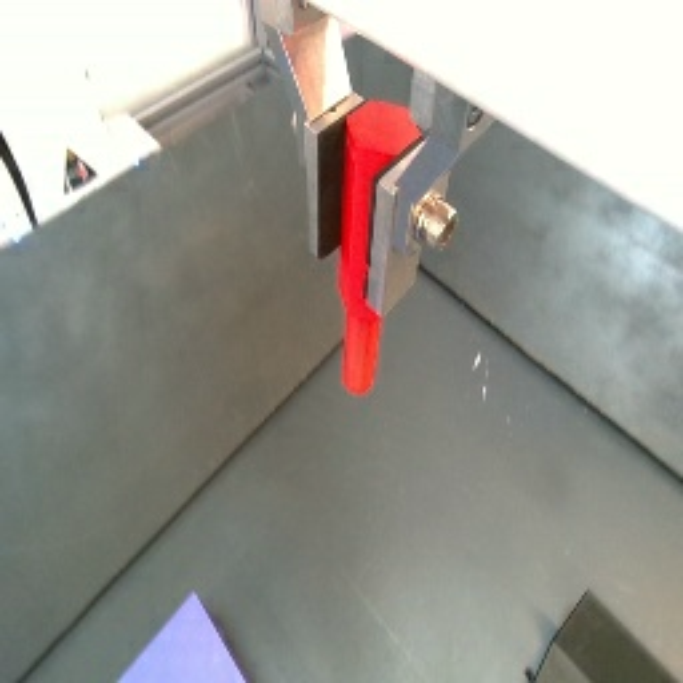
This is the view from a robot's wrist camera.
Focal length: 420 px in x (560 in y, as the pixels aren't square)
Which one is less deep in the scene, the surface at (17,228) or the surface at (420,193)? surface at (420,193)
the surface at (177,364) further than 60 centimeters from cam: No
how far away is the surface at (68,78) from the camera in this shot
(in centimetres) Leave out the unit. 40
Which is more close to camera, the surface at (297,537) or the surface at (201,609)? surface at (201,609)
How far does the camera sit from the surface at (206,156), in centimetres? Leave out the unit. 38
